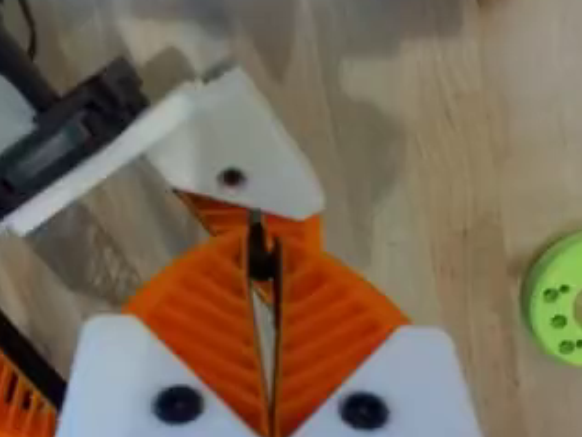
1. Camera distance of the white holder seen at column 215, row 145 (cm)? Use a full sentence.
The estimated depth of the white holder seen at column 215, row 145 from the camera is 22 cm.
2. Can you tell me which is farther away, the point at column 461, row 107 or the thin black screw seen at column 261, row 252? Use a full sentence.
Of the point at column 461, row 107 and the thin black screw seen at column 261, row 252, the one sitting further away is the point at column 461, row 107.
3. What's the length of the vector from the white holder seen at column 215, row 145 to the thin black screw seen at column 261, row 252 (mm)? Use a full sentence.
The distance from the white holder seen at column 215, row 145 to the thin black screw seen at column 261, row 252 is 50 mm.
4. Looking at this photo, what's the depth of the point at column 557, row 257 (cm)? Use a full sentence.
From the viewpoint of this photo, the point at column 557, row 257 is 41 cm away.
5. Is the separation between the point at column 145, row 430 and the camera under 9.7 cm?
Nope.
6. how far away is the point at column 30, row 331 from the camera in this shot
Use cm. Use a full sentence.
In this image, the depth of the point at column 30, row 331 is roughly 43 cm.
